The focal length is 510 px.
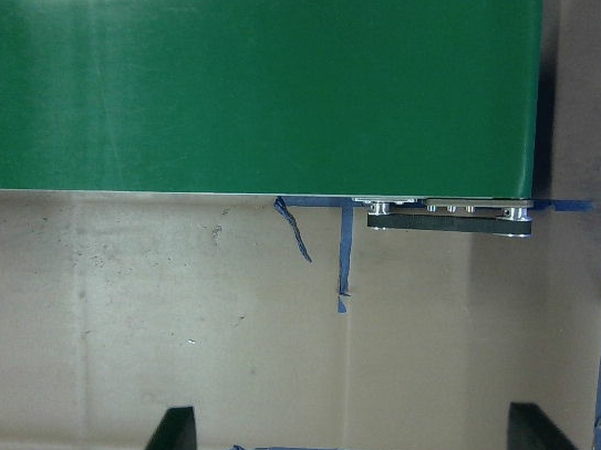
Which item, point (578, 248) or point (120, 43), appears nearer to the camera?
point (120, 43)

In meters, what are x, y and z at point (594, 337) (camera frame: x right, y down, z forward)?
(0.268, 0.103, 0.456)

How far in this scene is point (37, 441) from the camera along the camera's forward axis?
505 millimetres

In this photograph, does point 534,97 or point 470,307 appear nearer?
point 534,97

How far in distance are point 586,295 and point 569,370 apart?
72 millimetres

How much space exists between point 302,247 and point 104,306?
0.642 feet

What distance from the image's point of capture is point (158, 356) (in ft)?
1.60

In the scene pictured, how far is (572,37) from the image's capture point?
0.43 metres

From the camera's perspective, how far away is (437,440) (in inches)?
18.73

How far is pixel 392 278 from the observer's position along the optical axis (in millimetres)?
464

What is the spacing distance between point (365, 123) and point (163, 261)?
22.9cm

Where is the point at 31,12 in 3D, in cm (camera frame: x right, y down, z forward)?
(-20.3, -16.0, 39.1)

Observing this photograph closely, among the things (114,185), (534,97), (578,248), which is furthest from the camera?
(578,248)

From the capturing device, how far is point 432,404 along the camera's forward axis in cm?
47.3

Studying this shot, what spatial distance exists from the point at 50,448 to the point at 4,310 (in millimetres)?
143

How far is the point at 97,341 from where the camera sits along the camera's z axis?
1.609 ft

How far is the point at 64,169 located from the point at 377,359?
0.31 meters

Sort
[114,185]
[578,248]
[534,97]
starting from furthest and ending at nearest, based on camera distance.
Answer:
[578,248], [114,185], [534,97]

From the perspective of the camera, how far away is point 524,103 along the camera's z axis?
14.68 inches

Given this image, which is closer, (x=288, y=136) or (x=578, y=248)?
(x=288, y=136)

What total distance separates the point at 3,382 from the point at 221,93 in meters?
0.36

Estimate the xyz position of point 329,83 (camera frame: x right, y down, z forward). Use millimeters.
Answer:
(21, -106, 382)

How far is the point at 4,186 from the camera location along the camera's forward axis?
0.40 m
